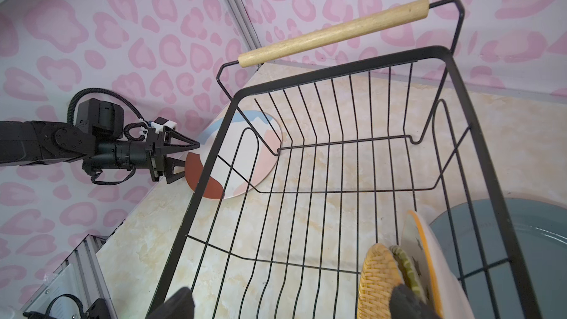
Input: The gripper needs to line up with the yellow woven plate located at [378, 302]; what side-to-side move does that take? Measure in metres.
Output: Looks like 0.078m to the right.
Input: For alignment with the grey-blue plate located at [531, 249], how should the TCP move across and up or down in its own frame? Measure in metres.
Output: The gripper should go 0.289m to the right and 0.095m down.
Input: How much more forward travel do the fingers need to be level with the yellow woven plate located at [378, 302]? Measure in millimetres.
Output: I'd say 56mm.
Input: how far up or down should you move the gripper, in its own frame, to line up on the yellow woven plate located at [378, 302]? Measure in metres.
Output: You'd move 0.085m down.
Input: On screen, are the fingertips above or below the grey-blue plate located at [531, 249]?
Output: In the image, the fingertips are below the grey-blue plate located at [531, 249].
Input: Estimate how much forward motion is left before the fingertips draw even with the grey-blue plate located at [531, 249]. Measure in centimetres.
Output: About 12.3cm along the axis.
